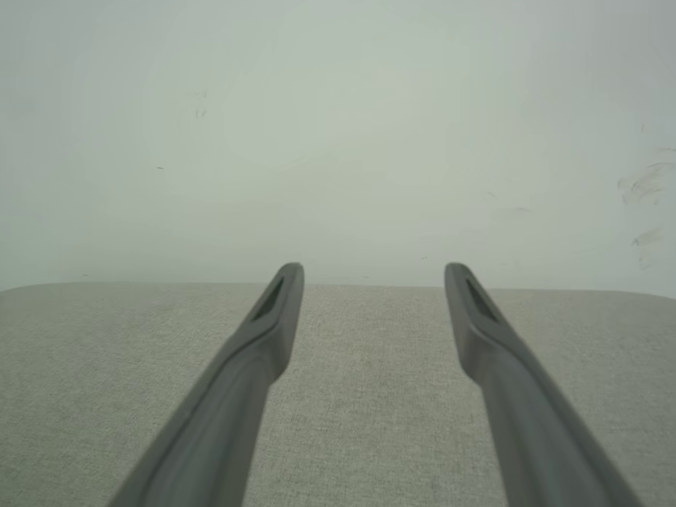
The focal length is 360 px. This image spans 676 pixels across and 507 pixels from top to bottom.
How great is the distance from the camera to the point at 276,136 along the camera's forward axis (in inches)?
24.59

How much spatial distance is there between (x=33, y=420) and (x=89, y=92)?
60.4 cm

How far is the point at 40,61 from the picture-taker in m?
0.677

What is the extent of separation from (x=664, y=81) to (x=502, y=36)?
0.245 meters

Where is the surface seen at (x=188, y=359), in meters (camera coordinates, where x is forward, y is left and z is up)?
(0.370, 0.150, -0.107)

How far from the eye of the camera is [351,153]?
0.604 m

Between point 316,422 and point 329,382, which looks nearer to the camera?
point 316,422

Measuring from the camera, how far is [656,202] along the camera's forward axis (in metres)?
0.514

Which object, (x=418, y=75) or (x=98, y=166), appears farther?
(x=98, y=166)

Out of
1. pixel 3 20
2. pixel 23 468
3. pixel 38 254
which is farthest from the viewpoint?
pixel 38 254

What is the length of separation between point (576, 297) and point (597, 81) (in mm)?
322

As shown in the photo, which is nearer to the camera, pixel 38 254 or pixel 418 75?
pixel 418 75

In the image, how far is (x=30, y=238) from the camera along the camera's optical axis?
844 millimetres

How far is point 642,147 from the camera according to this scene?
0.492 m

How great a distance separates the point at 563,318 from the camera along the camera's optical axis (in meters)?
0.381

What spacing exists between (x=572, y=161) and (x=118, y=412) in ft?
2.158

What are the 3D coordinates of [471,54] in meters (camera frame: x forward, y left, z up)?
(0.511, -0.199, 0.299)

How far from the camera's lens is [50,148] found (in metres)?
0.740

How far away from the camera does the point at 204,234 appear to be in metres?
0.730

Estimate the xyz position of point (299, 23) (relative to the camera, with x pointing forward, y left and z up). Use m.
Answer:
(0.554, 0.060, 0.359)

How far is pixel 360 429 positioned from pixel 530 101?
1.704ft

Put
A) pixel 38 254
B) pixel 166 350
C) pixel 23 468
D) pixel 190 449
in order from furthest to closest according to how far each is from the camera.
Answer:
pixel 38 254 > pixel 166 350 > pixel 23 468 > pixel 190 449

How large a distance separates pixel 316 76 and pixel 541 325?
1.611 feet
